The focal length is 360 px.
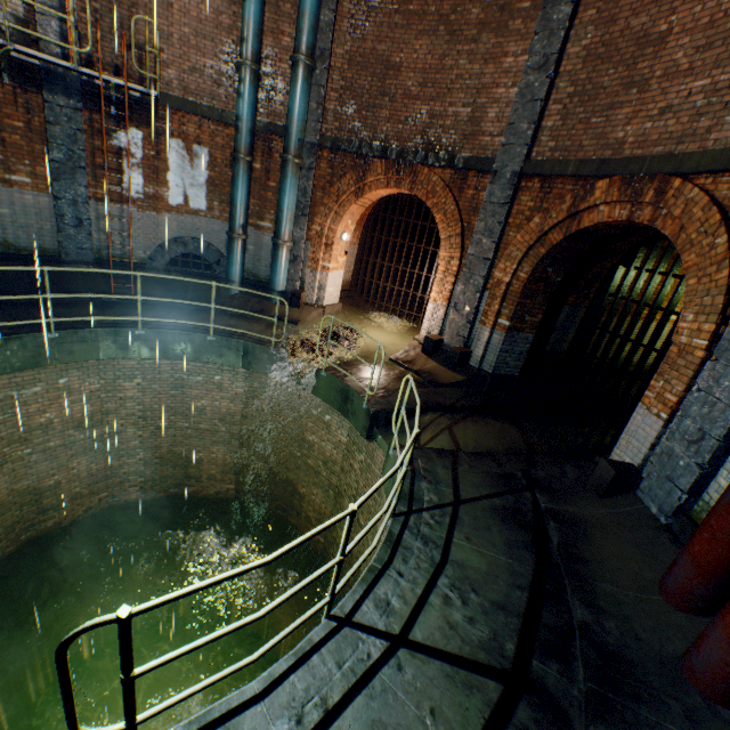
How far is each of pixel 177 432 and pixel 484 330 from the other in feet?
27.0

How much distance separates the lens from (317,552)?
379 inches

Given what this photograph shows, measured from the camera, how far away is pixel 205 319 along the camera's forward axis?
30.2 feet

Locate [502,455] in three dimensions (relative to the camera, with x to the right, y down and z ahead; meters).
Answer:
(2.37, 1.56, 6.29)

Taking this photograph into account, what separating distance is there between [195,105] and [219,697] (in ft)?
55.5

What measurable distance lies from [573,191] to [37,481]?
1265 centimetres

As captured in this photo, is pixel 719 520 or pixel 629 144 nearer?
pixel 719 520

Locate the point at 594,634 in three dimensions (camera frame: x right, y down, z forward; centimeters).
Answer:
(212, 249, 337)

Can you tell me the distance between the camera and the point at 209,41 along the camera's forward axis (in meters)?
8.91

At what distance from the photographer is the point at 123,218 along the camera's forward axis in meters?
9.71

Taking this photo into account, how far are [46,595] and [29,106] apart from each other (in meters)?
11.5

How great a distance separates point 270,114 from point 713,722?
12.8m

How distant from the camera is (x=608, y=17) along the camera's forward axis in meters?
6.36

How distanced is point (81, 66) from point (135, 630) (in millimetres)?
15634

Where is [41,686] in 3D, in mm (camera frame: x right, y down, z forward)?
(-8776, 8714, 9906)

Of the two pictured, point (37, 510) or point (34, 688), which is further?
point (34, 688)

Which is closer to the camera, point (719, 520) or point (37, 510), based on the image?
point (719, 520)

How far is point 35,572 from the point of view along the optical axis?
873 cm

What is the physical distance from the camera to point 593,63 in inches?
259

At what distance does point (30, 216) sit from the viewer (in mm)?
8602

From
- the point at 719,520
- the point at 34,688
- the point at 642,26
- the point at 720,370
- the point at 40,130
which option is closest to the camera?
the point at 719,520

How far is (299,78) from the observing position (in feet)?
29.3

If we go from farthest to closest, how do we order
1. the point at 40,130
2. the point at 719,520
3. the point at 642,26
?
the point at 40,130, the point at 642,26, the point at 719,520
